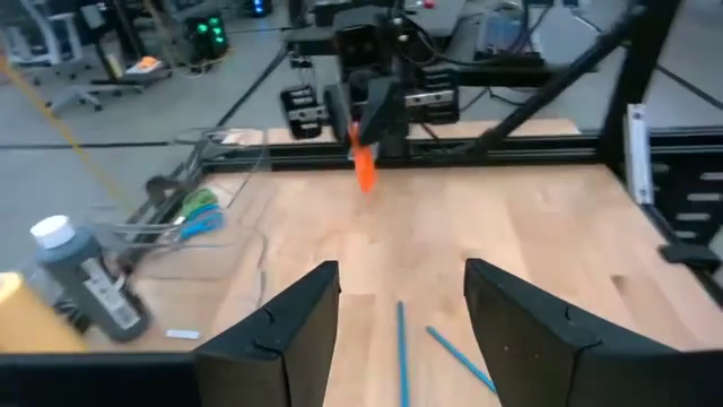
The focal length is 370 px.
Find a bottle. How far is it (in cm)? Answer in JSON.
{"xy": [69, 254], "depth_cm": 34.1}
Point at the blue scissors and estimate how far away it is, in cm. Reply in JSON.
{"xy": [205, 221], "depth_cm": 58.0}
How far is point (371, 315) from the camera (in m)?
0.426
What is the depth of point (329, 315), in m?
0.090
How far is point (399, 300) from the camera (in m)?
0.441
